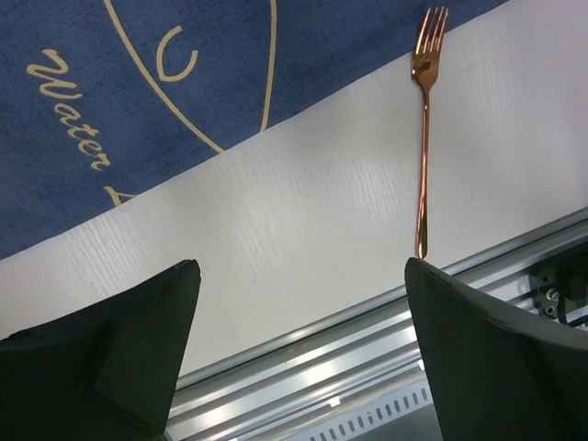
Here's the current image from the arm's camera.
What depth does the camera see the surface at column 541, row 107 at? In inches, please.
12.8 inches
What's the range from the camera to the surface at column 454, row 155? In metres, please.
0.324 metres
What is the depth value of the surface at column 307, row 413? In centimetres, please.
37.8 centimetres
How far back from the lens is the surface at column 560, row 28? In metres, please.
0.305 metres
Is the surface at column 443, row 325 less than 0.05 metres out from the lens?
no
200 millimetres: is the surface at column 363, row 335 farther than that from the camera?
yes
